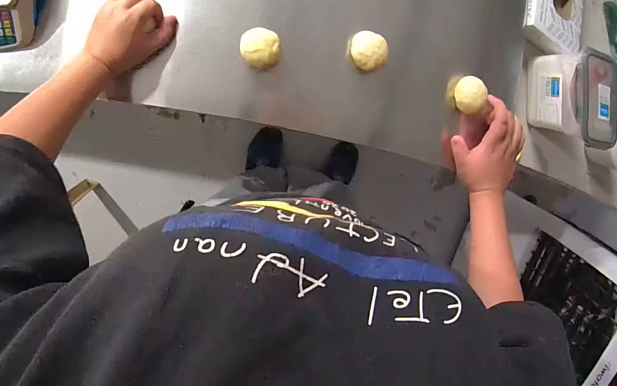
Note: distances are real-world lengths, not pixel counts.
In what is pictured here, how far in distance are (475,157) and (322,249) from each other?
0.334 m

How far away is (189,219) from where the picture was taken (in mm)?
194

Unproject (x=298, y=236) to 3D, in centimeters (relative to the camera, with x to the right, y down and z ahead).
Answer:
(-0.5, 2.3, 20.7)

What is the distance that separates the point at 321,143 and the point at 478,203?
810 mm

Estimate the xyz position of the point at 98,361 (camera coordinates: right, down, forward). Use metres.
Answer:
(-0.080, 0.068, 0.123)

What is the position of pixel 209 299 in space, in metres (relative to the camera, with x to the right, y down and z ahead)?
(-0.043, 0.048, 0.161)

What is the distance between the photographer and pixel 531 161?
1.818ft

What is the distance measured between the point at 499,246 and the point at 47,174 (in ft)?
1.623

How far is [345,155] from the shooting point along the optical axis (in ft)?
4.173

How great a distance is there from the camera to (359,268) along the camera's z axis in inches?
8.47

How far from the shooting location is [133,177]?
3.969 feet

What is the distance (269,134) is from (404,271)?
1171 mm

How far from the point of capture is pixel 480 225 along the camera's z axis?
0.444 meters

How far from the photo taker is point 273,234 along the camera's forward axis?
19.8cm

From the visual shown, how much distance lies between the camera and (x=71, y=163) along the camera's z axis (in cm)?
119.4

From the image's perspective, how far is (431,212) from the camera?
1430mm
